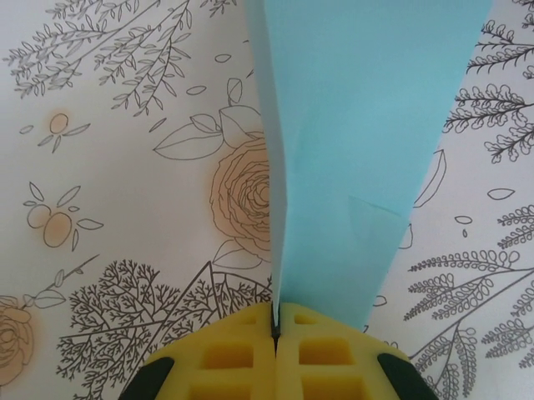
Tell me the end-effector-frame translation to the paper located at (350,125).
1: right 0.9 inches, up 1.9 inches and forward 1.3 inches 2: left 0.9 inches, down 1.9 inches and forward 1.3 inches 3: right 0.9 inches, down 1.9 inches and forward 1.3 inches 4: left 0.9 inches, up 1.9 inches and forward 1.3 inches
1: right 0.9 inches, up 1.9 inches and forward 1.3 inches

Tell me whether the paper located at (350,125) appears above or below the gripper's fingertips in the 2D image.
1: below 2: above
2: above

